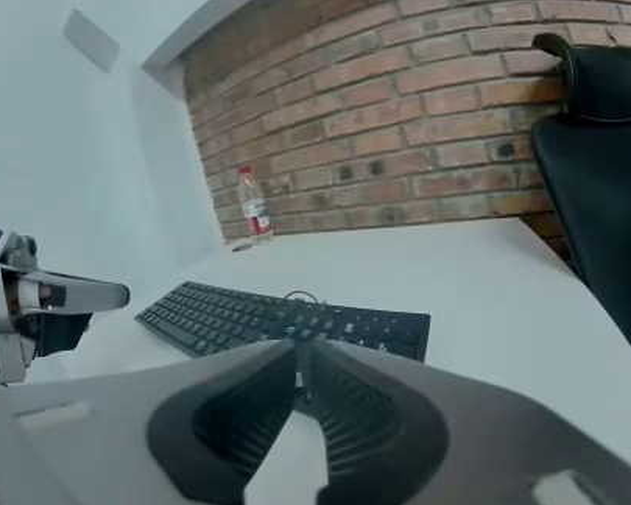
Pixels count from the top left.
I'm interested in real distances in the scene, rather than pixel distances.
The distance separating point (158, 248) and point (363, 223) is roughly 65.9 cm.
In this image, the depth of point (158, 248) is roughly 70.1 cm.
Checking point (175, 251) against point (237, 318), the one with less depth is point (237, 318).
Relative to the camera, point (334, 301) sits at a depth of 32.6 cm.
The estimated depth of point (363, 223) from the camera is 58.5 cm.
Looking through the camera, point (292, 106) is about 53.6 cm away.
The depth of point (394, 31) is 37.1 cm.
